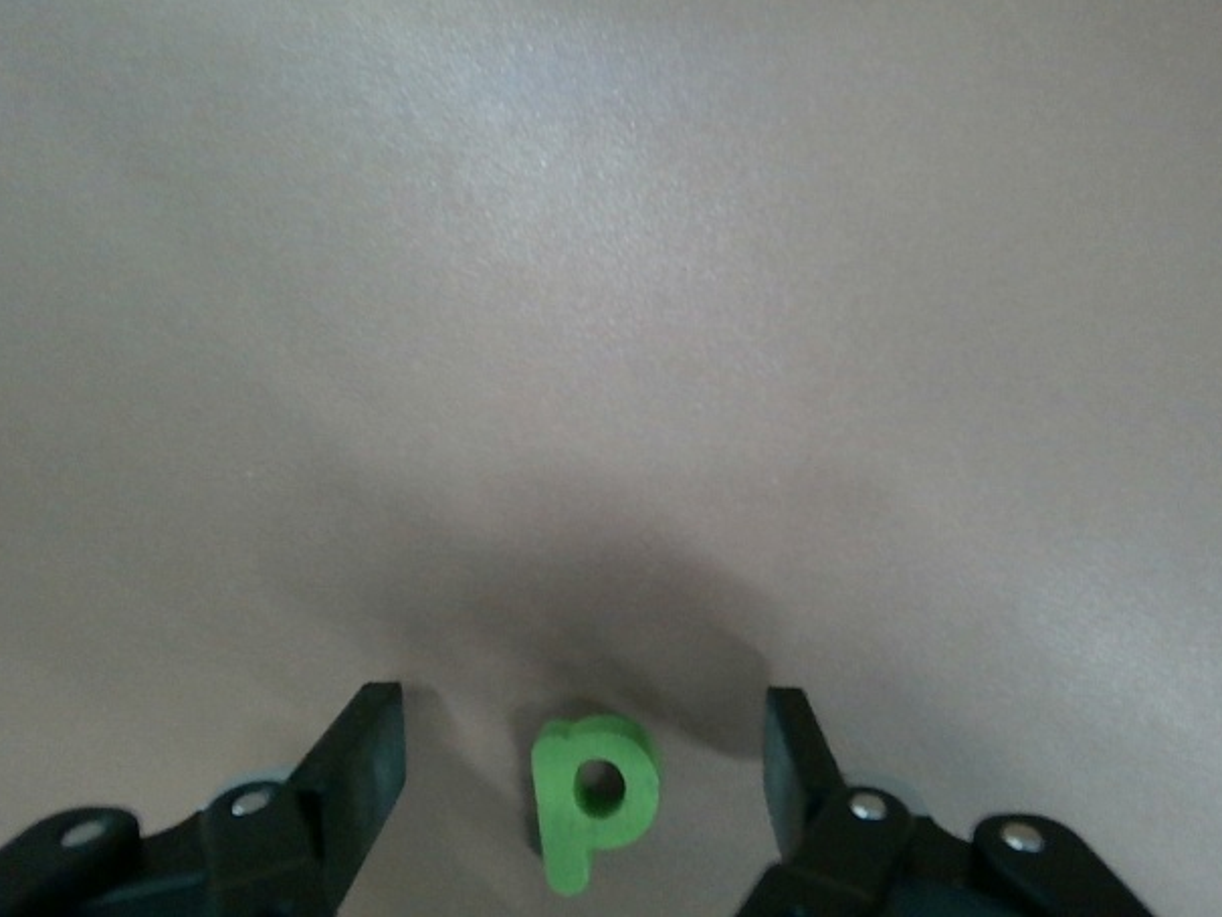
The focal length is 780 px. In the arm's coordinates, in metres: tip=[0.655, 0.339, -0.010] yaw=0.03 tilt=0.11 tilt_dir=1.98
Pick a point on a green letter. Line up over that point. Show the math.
Green letter: pixel (592, 800)
Spot straight below the gripper: (589, 719)
Offset right in the image: about 0.001 m
Offset up in the image: about -0.013 m
Image right, in the arm's axes = (cos(yaw), sin(yaw)) = (cos(0.03), sin(0.03)) = (1.000, 0.030)
Image up, in the arm's axes = (-sin(yaw), cos(yaw)) = (-0.030, 1.000)
Move = offset right * image right + offset up * image up = 0.001 * (1.000, 0.030) + (-0.013) * (-0.030, 1.000) = (0.001, -0.013) m
Goal = tip + move = (0.655, 0.339) + (0.001, -0.013) = (0.656, 0.326) m
Length of the move = sqrt(0.001^2 + (-0.013)^2) = 0.013 m
Lined up before the move (within 0.02 m)? 0.013 < 0.02, so yes
